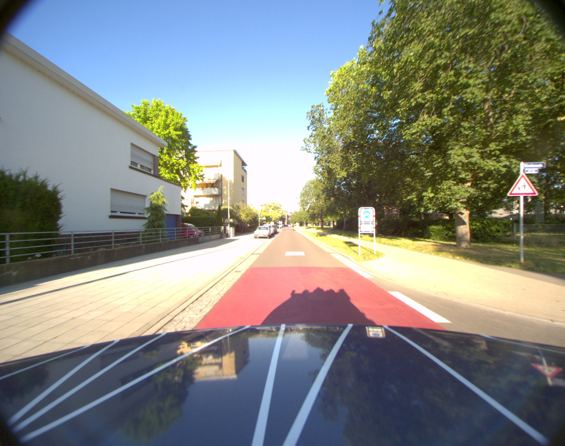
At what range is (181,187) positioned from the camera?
17810mm

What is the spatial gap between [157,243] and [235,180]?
27.4 m

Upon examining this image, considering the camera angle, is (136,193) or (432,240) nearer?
(136,193)

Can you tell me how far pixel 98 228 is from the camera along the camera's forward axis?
33.0ft

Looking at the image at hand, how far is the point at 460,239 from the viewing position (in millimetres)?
9739

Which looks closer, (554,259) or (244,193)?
(554,259)

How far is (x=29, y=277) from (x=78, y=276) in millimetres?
1042

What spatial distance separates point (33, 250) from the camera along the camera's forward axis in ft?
18.1

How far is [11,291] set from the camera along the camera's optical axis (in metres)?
4.69

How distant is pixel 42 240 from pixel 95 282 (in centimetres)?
210

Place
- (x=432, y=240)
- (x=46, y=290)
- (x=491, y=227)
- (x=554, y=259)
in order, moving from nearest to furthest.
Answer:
(x=46, y=290)
(x=554, y=259)
(x=491, y=227)
(x=432, y=240)

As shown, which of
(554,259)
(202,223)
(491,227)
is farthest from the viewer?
(202,223)

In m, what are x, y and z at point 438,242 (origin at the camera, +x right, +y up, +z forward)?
(9.80, -1.09, 12.55)

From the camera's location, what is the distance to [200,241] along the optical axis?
15.7 m

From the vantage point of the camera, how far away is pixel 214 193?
35683 millimetres

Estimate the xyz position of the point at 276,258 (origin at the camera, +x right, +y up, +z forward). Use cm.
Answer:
(-34, -171, 1007)

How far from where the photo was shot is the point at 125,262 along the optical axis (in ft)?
26.3

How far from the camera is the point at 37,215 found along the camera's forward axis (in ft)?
18.3

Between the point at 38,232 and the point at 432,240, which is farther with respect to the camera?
the point at 432,240

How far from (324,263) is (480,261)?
5.65m

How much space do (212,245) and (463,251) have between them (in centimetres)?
1463

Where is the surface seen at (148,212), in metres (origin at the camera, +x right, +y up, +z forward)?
(-8.06, 0.77, 11.82)

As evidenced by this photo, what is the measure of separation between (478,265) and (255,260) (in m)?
8.77
